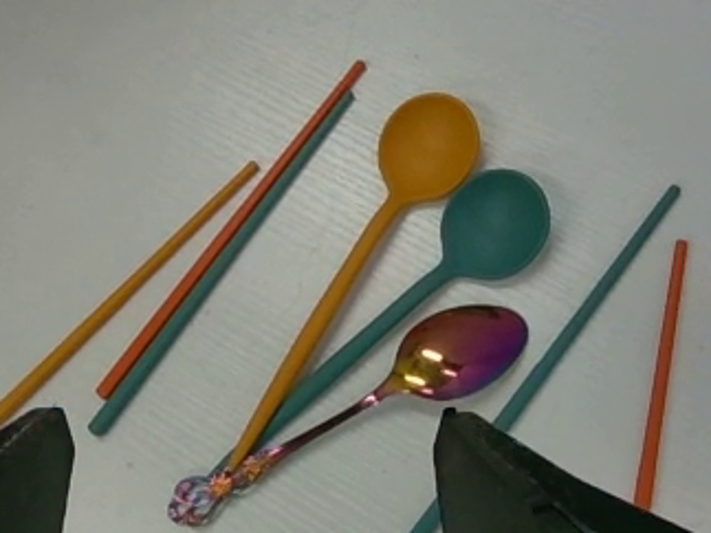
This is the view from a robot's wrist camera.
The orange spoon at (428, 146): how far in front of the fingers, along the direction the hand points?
Approx. 19.8 centimetres.
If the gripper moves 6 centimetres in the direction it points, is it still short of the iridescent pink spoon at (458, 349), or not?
yes
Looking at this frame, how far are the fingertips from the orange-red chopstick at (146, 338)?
I estimate 23.7 centimetres.
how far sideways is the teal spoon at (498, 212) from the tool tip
My estimate is 9.5 centimetres right.
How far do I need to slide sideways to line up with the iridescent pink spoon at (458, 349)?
Something like 7.9 centimetres right.
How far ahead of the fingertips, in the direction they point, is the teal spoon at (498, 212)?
16.5 centimetres forward.
